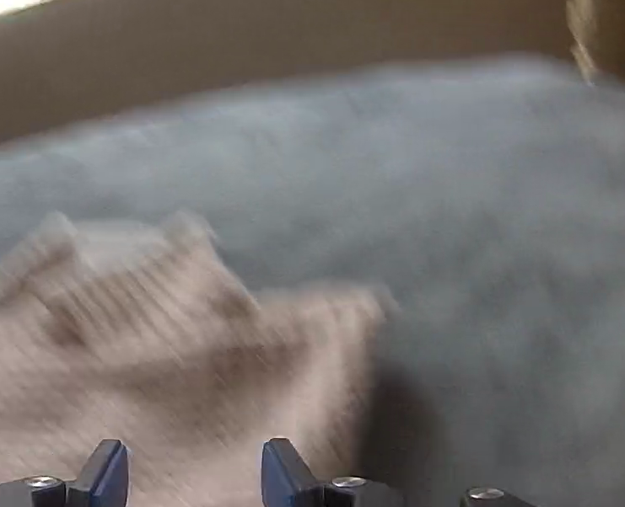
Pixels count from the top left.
the surface at [531, 402]/the surface at [104, 189] closer to camera - The surface at [531, 402]
camera range to the surface at [244, 478] - 30.8 cm
the surface at [429, 344] observed depth - 39.1 cm
distance the surface at [531, 402] to the surface at [333, 344] - 12.3 cm
viewer distance to the surface at [333, 344] - 36.9 cm
the surface at [405, 173] vs the surface at [584, 456] farther - The surface at [405, 173]
